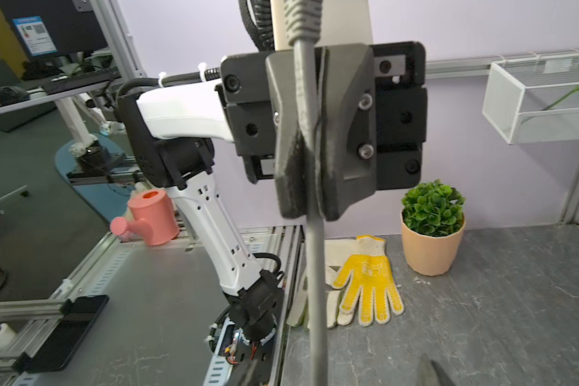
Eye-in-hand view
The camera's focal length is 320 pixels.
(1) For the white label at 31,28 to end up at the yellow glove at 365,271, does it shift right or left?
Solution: right
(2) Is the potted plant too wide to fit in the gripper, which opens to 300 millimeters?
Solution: nope
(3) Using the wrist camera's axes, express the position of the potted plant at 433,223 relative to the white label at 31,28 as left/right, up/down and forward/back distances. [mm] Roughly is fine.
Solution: right by 840, down by 381, back by 3
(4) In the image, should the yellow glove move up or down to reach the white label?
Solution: up
